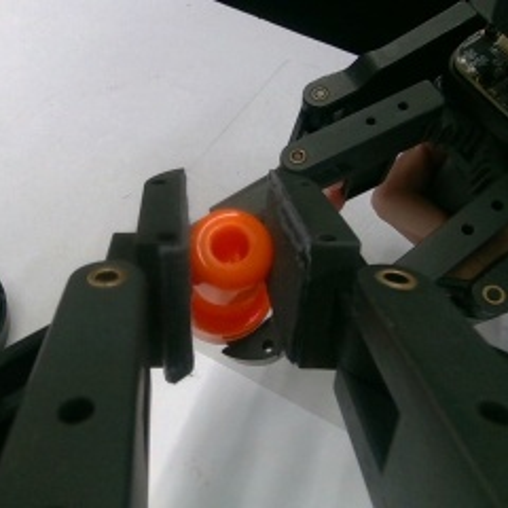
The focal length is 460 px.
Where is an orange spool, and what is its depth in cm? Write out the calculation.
Position in the image: (229, 238)
Edge pixels: (231, 210), (231, 339)
Size in pixels = 339 - 210 = 129 px
Actual size ~ 3.0 cm
Distance from the camera = focal length * actual size / size in pixels = 460 * 3.0 / 129 = 10.7 cm
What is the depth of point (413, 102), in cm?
13.0
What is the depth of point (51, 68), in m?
0.326
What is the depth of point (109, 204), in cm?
25.4
